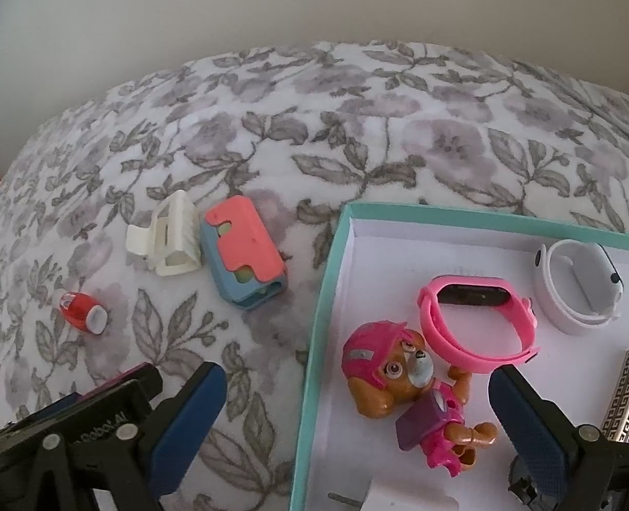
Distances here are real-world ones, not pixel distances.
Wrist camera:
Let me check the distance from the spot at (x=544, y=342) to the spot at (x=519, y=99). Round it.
24cm
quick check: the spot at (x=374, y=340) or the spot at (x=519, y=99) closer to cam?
The spot at (x=374, y=340)
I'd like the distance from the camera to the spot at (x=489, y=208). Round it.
19cm
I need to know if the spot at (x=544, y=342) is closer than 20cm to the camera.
Yes
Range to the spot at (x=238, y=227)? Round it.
19cm
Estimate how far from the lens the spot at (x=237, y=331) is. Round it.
18cm
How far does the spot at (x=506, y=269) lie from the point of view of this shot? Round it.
16cm
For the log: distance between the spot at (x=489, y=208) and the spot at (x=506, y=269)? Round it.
5cm
